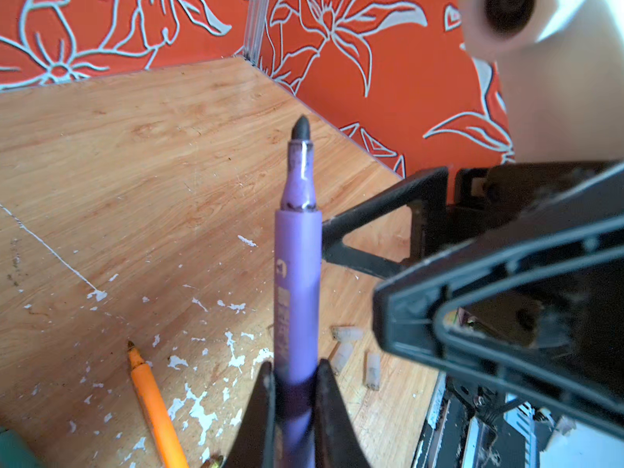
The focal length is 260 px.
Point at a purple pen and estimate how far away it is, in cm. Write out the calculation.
Location: (298, 215)
Endpoints: (274, 291), (319, 291)
Size in pixels = 319 - 274 = 45 px
True size ≈ 1.4 cm
Depth = focal length × true size / size in pixels = 260 × 1.4 / 45 = 8.1 cm
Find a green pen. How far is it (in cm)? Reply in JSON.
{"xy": [9, 451], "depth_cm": 19.2}
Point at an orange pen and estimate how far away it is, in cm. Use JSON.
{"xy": [145, 384], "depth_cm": 23.5}
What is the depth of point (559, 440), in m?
0.332
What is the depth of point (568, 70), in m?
0.091
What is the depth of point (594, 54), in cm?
8.4
